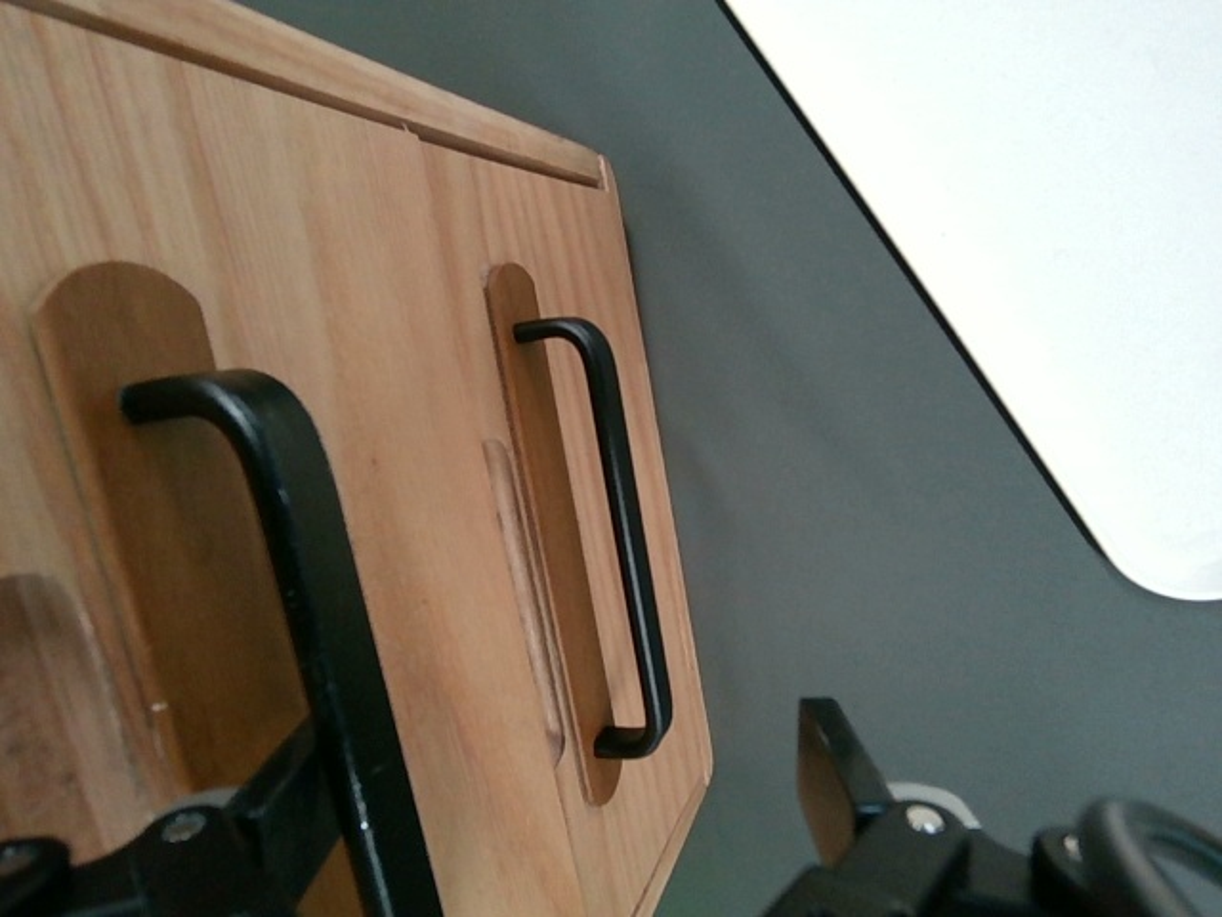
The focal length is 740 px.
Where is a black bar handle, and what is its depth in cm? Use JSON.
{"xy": [249, 405], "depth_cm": 12.0}
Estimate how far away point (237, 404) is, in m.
0.120
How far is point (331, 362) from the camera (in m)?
0.180
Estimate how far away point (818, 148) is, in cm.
33.0
